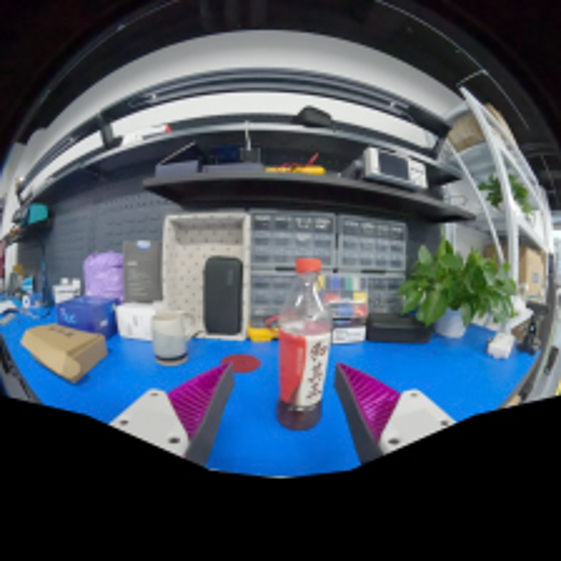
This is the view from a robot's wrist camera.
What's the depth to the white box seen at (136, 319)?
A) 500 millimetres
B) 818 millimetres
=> A
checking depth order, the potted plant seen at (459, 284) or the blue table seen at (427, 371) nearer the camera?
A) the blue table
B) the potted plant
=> A
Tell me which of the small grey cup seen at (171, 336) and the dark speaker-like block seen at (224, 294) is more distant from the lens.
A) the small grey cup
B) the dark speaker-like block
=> B
